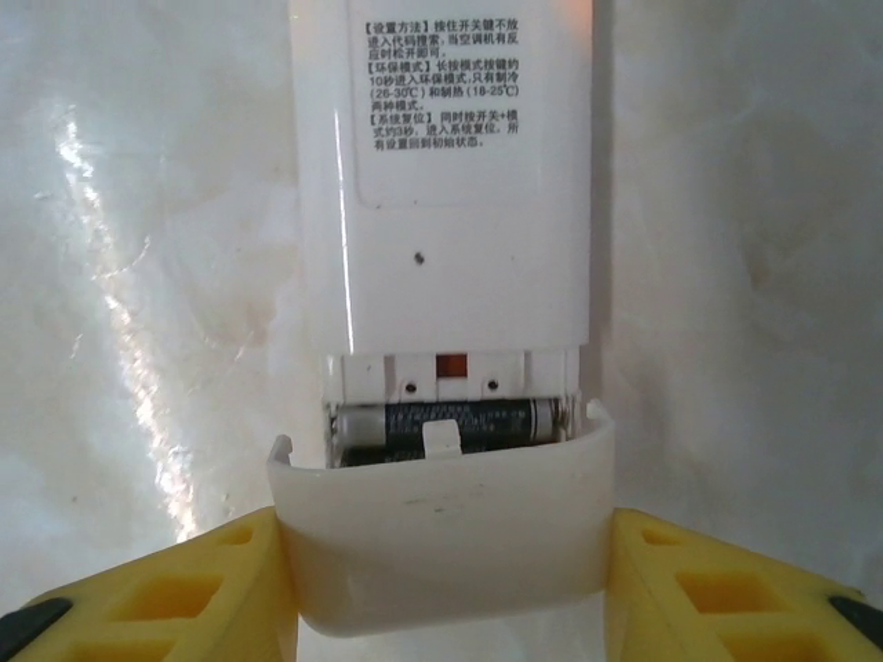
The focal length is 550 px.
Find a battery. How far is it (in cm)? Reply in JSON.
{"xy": [491, 424], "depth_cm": 10.5}
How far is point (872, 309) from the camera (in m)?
0.120
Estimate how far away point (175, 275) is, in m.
0.112
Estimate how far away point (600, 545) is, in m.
0.088
